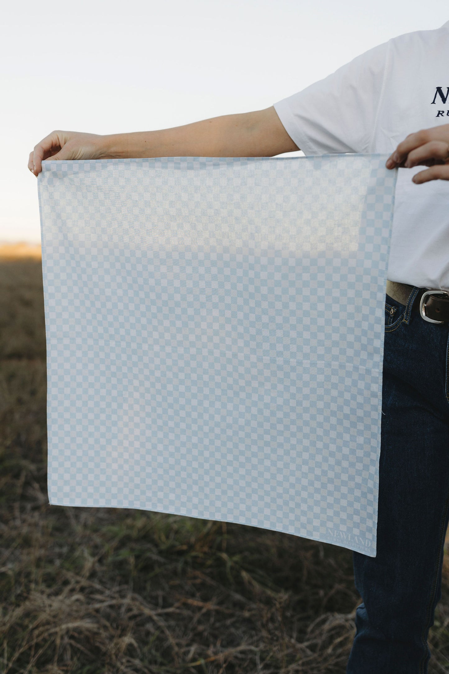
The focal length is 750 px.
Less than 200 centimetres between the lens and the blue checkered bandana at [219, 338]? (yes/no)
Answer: yes
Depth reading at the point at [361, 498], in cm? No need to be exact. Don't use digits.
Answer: one hundred ten centimetres
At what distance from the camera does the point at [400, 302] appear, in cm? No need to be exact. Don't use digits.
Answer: one hundred ten centimetres
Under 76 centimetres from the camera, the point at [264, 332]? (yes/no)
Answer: no
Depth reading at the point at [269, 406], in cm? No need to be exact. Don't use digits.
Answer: one hundred twelve centimetres
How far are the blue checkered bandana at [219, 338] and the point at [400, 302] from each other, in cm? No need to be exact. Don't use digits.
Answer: twenty-seven centimetres
